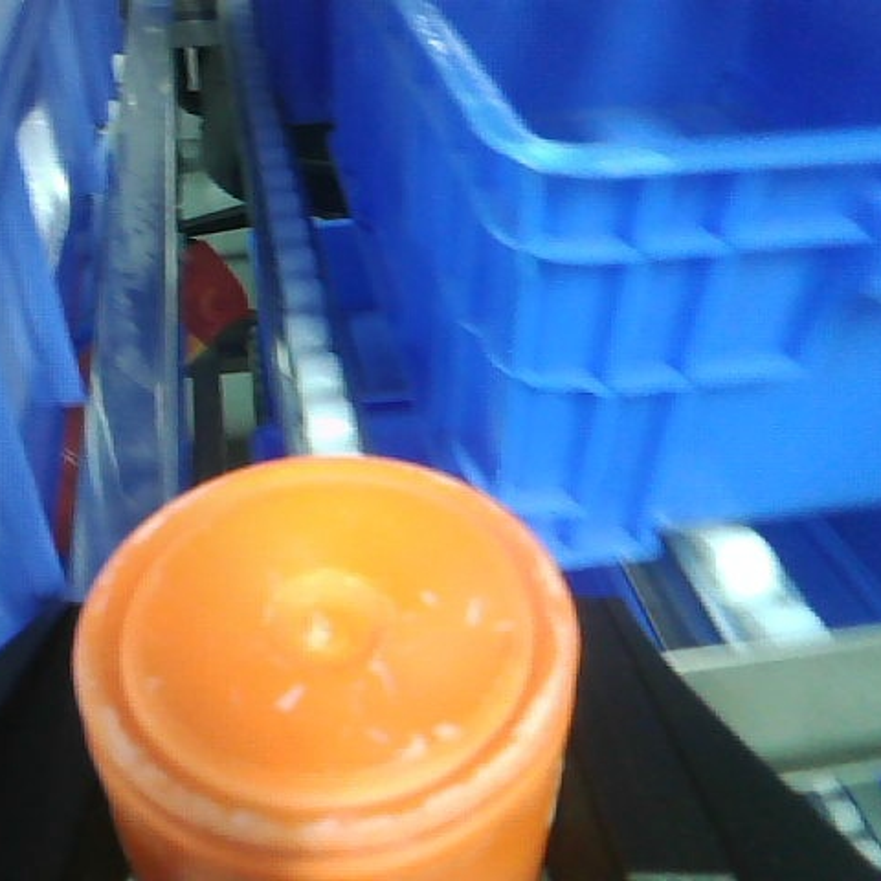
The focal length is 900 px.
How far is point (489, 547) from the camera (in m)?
0.091
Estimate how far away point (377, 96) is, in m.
0.460
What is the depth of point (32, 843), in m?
0.079
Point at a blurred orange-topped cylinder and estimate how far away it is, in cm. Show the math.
Location: (327, 643)
Opposite edges: (74, 669), (579, 669)
Span in pixels = 579 - 74 = 505 px
Physical span: about 4.6 cm
Depth = focal length * physical span / span in pixels = 900 * 4.6 / 505 = 8.2 cm
